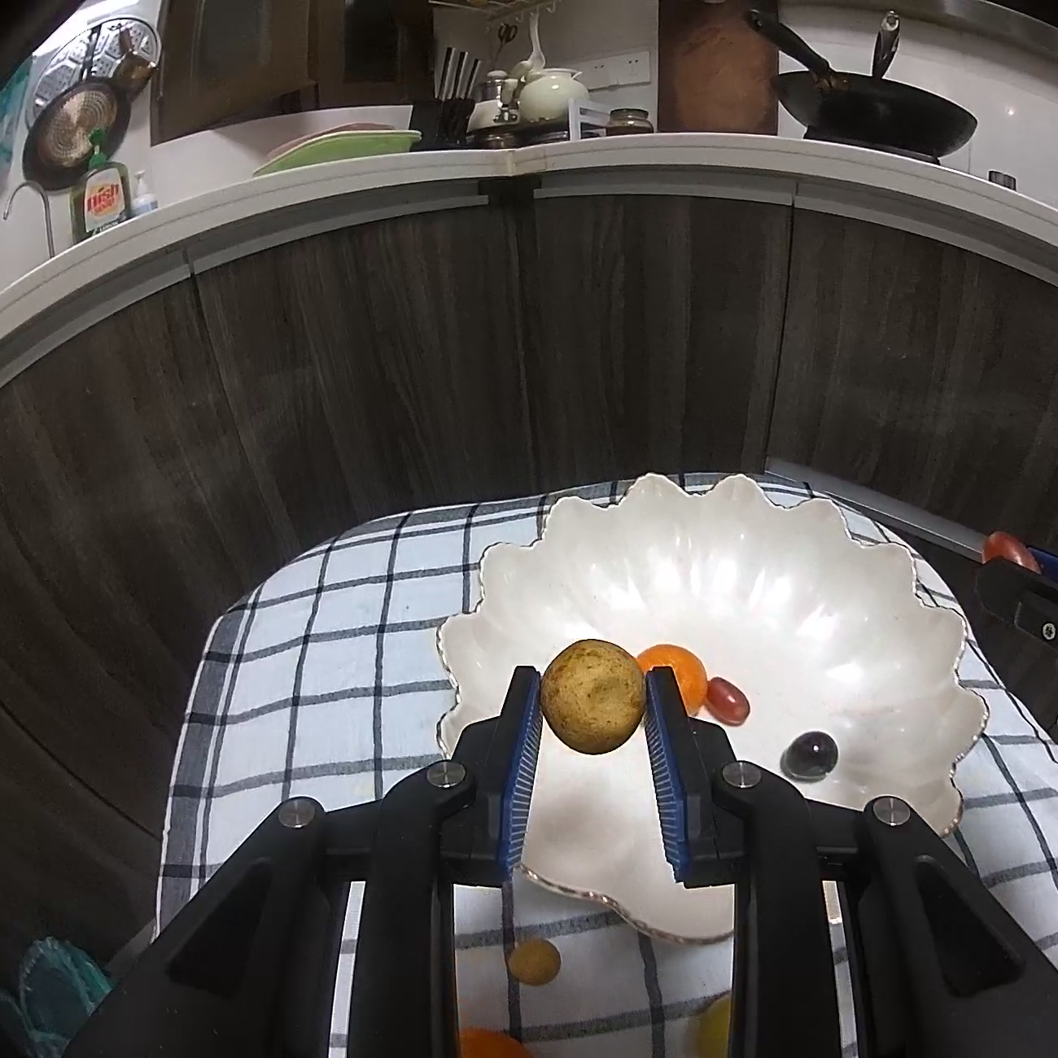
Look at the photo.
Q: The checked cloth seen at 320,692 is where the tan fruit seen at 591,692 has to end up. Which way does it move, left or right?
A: left
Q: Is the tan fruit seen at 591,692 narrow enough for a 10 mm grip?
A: no
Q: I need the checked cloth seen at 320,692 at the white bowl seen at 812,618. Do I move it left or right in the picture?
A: right
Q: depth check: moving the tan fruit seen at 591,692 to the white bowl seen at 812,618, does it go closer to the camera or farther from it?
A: farther
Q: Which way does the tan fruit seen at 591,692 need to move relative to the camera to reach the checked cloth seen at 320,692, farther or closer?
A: farther
